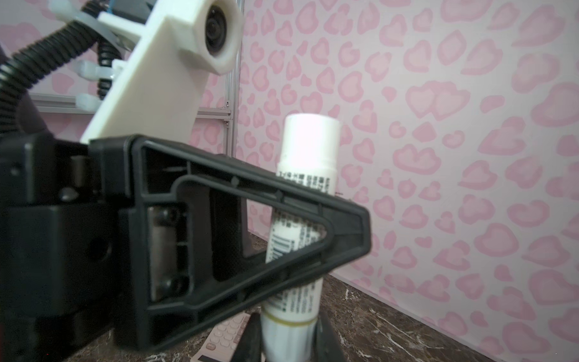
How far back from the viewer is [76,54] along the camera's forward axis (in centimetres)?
9.7

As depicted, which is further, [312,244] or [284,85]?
[284,85]

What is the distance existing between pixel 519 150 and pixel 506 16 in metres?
0.241

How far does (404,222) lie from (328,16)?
548 millimetres

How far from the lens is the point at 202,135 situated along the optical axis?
71.1 centimetres

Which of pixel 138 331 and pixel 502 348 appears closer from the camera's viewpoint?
pixel 138 331

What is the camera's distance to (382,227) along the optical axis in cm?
59.7

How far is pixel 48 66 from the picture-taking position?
91 millimetres

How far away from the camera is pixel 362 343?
472 mm

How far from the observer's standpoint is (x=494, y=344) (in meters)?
0.508

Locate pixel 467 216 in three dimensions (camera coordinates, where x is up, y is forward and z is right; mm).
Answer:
(-76, 499, 405)

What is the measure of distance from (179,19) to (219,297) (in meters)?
0.099

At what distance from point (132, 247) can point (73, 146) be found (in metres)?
0.035

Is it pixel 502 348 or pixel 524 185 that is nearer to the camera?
pixel 524 185

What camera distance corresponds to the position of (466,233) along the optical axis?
504mm

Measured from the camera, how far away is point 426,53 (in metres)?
0.492

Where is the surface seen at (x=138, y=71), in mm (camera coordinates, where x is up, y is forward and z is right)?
(41, 86, -61)
